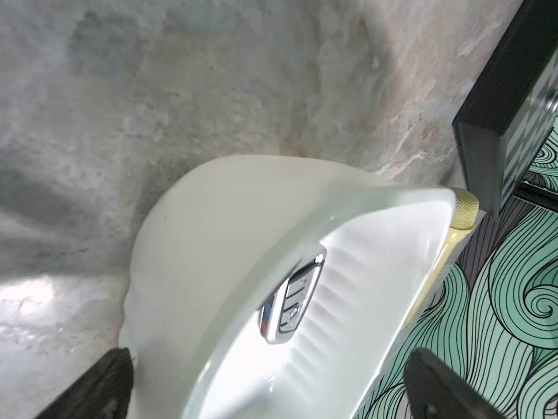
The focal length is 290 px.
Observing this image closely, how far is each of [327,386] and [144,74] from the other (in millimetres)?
248

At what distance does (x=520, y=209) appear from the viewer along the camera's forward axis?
0.75 metres

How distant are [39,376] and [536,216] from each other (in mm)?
953

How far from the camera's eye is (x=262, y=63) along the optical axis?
0.11 meters

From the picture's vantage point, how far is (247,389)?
23.8 centimetres

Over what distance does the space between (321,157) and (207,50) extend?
0.09m

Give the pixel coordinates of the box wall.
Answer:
[216, 247]

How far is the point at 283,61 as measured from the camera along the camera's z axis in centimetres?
11.8

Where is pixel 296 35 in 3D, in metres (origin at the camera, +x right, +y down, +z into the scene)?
(0.007, -0.067, 0.116)

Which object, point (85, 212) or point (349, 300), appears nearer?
point (85, 212)

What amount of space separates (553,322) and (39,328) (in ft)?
3.05

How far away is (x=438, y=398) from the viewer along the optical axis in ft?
0.27

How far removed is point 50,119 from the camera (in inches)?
2.94

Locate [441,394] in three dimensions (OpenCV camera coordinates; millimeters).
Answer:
(42, 45, 80)

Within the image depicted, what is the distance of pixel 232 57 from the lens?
0.335 feet

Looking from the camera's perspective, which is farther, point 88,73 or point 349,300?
point 349,300

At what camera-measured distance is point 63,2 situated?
0.07 meters

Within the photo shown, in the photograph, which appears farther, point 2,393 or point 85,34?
point 2,393
